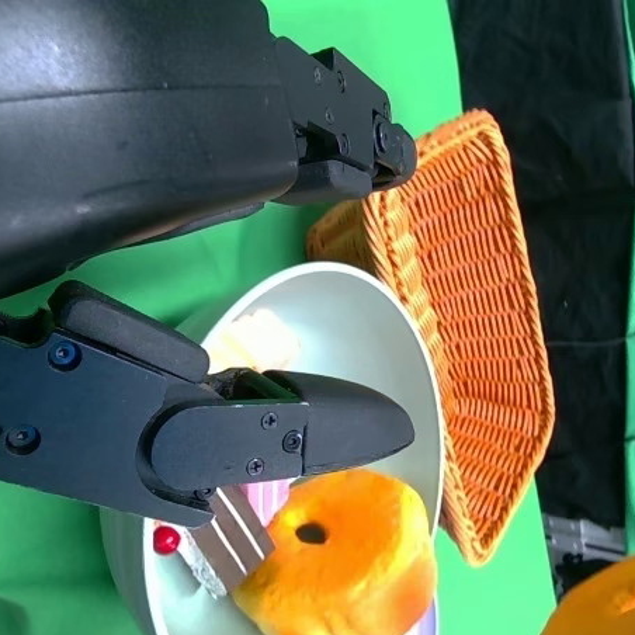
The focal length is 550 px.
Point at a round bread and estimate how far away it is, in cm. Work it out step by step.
Position in the image: (347, 579)
Edges: (269, 525), (427, 608)
Size in the image = sqrt((427 - 269)**2 + (608 - 525)**2) = 178 px
Real size ~ 8.9 cm
Depth = focal length * real size / size in the image = 550 * 8.9 / 178 = 27.5 cm
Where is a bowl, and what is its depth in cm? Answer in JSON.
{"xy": [353, 329], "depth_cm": 31.9}
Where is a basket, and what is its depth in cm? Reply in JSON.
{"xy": [440, 238], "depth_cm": 46.3}
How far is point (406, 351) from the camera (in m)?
0.320
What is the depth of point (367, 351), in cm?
32.9
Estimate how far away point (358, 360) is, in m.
0.333
